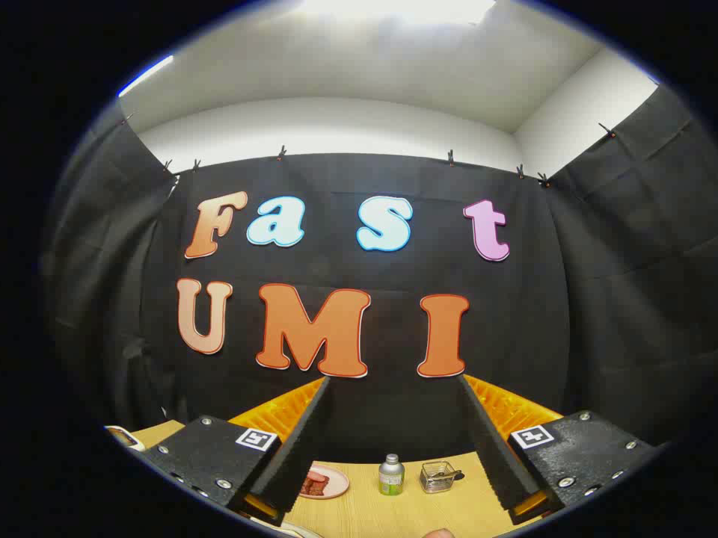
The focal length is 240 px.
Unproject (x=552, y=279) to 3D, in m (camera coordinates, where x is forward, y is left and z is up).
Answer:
(0.721, -0.727, -0.040)

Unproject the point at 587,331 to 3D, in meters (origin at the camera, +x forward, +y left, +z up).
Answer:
(0.558, -0.798, -0.251)

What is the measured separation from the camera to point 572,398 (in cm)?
49.9

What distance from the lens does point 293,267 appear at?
788 mm

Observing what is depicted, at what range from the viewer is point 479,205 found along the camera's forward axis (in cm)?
85.2

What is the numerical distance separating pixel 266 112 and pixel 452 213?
1990 mm

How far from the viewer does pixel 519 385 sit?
59.2cm

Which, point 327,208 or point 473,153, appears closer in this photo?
point 327,208

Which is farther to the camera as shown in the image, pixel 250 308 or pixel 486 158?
pixel 486 158

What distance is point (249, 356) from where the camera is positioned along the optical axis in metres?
0.70

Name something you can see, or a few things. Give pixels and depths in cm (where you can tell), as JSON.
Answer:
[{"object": "small wire-framed holder", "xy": [438, 477]}, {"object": "white wall", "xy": [331, 126], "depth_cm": 155.0}, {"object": "small square marker", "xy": [256, 439], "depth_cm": 6.4}, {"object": "small pink plate", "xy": [334, 484]}, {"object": "worktop", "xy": [399, 512]}, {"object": "small silver canister", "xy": [391, 474]}]

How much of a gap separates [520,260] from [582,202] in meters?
0.53

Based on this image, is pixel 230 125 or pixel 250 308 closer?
pixel 250 308

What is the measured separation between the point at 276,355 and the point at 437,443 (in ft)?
1.98

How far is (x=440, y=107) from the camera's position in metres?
1.64

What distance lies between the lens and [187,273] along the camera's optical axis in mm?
822

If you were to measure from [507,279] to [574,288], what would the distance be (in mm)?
322

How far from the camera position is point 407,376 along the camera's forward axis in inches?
25.38
